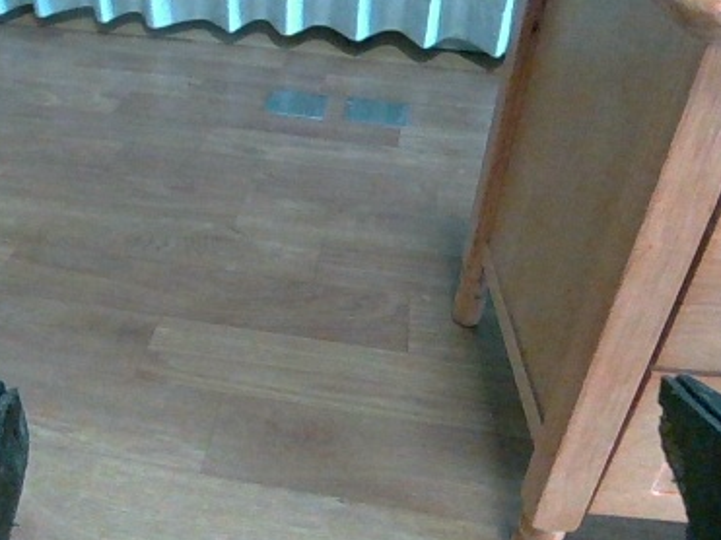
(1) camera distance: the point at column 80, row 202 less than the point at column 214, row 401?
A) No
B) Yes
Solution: A
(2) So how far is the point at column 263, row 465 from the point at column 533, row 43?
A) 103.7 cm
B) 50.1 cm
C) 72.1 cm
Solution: B
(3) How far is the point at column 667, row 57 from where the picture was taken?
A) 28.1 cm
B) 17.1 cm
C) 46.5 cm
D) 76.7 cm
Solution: C
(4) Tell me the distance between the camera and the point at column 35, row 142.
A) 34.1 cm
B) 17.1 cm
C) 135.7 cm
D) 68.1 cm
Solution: C
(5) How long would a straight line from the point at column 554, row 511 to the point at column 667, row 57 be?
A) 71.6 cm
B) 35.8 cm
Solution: B
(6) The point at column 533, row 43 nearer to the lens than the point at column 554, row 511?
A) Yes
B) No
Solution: B
